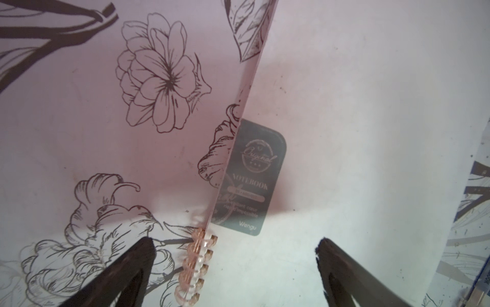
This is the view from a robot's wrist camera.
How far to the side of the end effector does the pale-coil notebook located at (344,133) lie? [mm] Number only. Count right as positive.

71

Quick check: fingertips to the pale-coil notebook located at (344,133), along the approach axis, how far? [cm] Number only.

4.3

